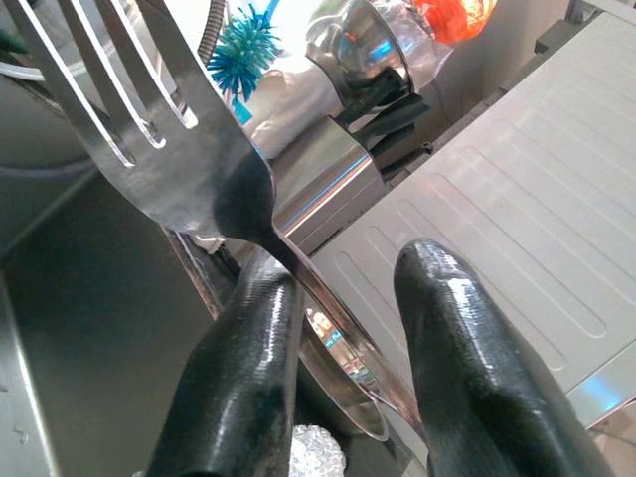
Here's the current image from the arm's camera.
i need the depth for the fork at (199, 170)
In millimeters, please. approx. 90 mm
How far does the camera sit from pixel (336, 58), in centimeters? approx. 53.6 cm
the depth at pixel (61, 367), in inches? approx. 16.2 in
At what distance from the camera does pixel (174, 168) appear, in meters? approx. 0.091 m
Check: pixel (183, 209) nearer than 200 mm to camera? yes
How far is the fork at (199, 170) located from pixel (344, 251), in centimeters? approx. 52.6 cm
